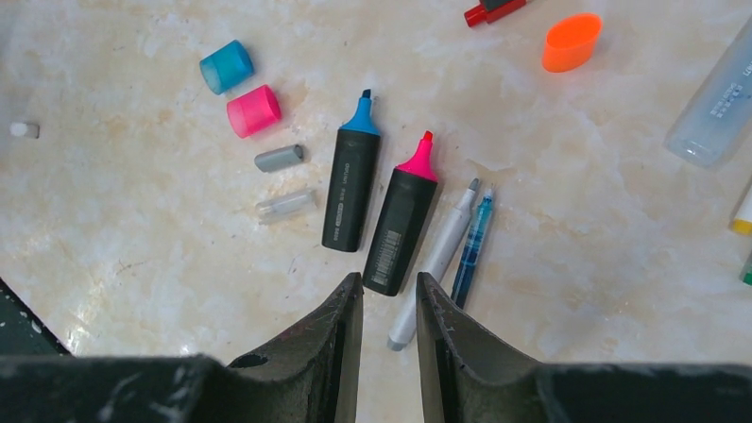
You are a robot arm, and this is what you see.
the blue cap at (226, 67) lateral offset from jaws: Left 0.113 m.
the blue pen at (469, 262) separation from fingertips: 0.095 m.
the blue cap at (226, 67) forward distance from tips along the tool axis: 0.178 m.
